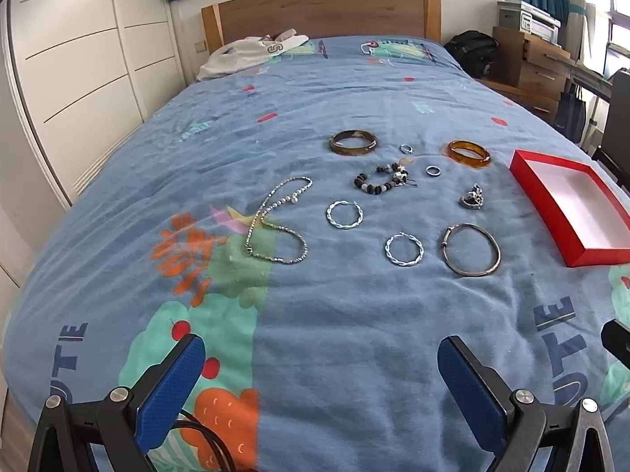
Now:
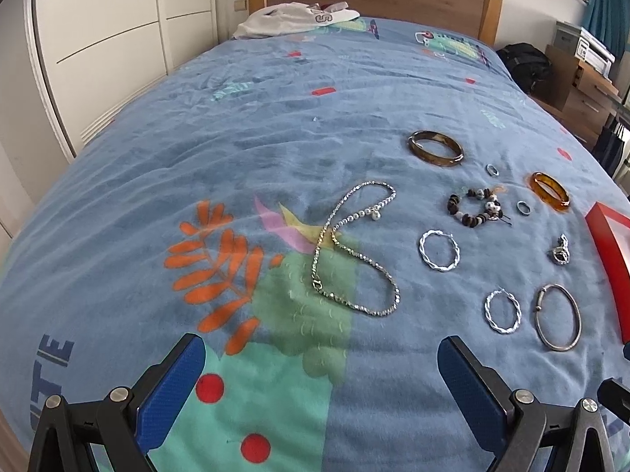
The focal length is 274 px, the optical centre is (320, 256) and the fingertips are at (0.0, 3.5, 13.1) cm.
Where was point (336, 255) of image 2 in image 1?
[263, 230]
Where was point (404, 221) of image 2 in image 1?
[316, 200]
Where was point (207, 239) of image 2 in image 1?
[179, 237]
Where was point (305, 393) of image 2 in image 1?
[240, 319]
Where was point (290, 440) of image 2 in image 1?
[230, 355]
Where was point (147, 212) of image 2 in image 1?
[136, 229]
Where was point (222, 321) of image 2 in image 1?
[188, 285]
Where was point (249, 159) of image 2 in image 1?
[205, 180]
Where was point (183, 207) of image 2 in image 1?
[161, 221]
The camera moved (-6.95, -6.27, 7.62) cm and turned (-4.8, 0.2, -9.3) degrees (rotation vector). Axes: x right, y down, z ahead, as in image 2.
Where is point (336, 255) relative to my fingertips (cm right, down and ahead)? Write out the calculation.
Same point in image 1: (263, 230)
Lens distortion: small
Corrected for the turn = (263, 230) rotated by (4.8, -0.2, 9.3) degrees = (268, 198)
Disparity in x = 268 − 336 = -68 px
Pixels from centre = 268 − 320 = -52 px
Depth = (focal length × move right − pixels from centre × move ahead) ÷ disparity = (274 × (-6.95) − (-52) × 7.62) ÷ (-68) = (-1904.3 − (-396.24)) ÷ (-68) = -1508.06 ÷ (-68) = 22.2 cm
Right of the camera = (x − centre x) × depth ÷ focal length = (336 − 320) × 22.2 ÷ 274 = 1.3 cm
Down from the camera = (y − centre y) × depth ÷ focal length = (255 − 256) × 22.2 ÷ 274 = -0.1 cm
Offset = (right, down, depth) − fingertips = (1.3, -0.1, 22.2) − (0.0, 3.5, 13.1) = (1.3, -3.6, 9.1) cm
Between the fingers? no
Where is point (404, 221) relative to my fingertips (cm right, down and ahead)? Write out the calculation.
Same point in image 1: (316, 200)
Lens distortion: small
Corrected for the turn = (316, 200) rotated by (4.8, -0.2, 9.3) degrees = (326, 176)
Disparity in x = 326 − 404 = -78 px
Pixels from centre = 326 − 320 = 6 px
Depth = (focal length × move right − pixels from centre × move ahead) ÷ disparity = (274 × (-6.95) − 6 × 7.62) ÷ (-78) = (-1904.3 − 45.72) ÷ (-78) = -1950.02 ÷ (-78) = 25.0 cm
Right of the camera ≈ 7.9 cm
Down from the camera ≈ -3.4 cm
Offset = (right, down, depth) − fingertips = (7.9, -3.4, 25.0) − (0.0, 3.5, 13.1) = (7.9, -6.9, 11.9) cm
Between the fingers? no
